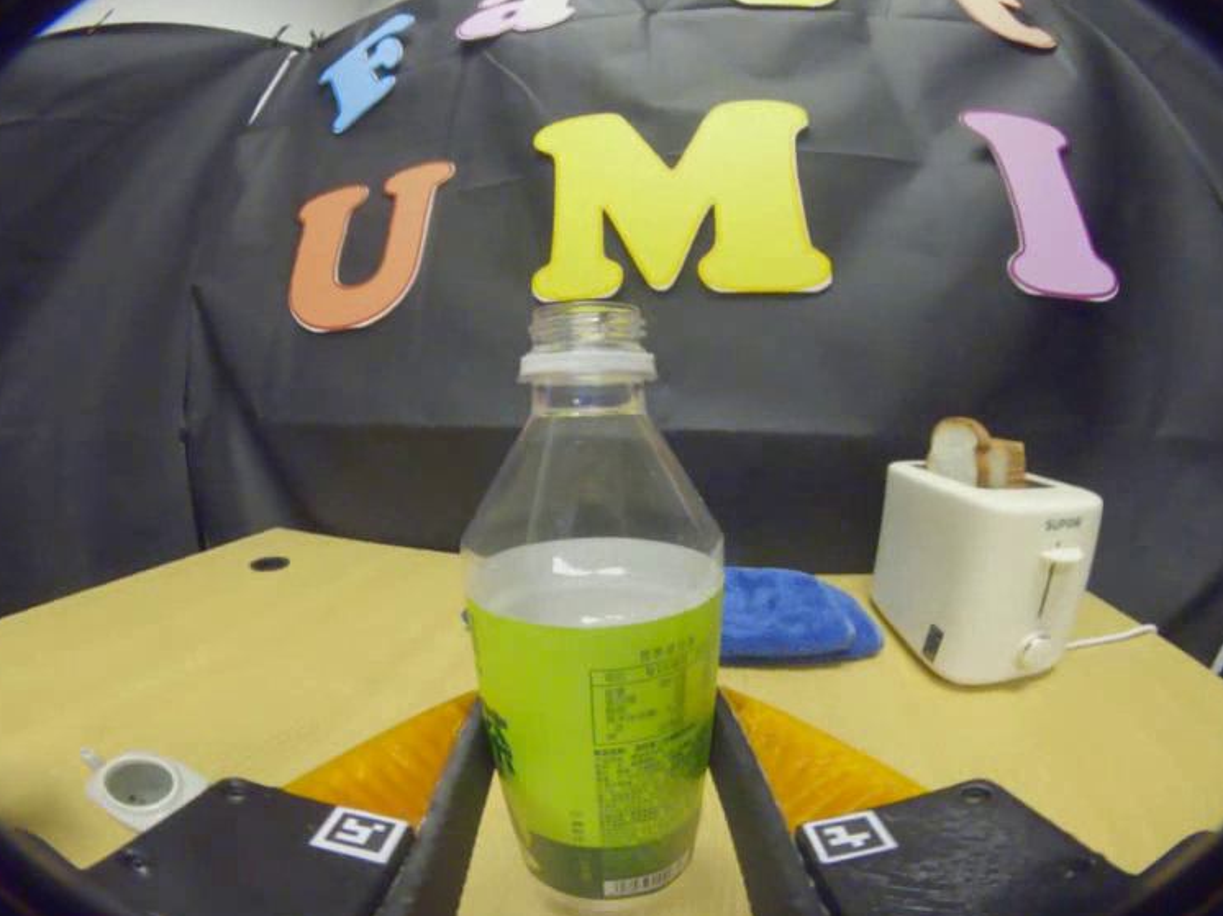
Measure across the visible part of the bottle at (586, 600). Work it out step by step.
Physical size ≈ 5.1 cm
Opposite edges: (468, 600), (720, 600)
Size in pixels = 720 - 468 = 252 px
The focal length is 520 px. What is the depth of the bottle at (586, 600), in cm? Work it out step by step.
Distance from the camera = focal length * physical size / size in pixels = 520 * 5.1 / 252 = 10.5 cm
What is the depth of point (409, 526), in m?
0.71
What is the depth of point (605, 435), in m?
0.11
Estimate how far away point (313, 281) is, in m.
0.74
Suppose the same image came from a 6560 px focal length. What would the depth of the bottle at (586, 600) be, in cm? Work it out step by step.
Distance from the camera = focal length * physical size / size in pixels = 6560 * 5.1 / 252 = 132.8 cm
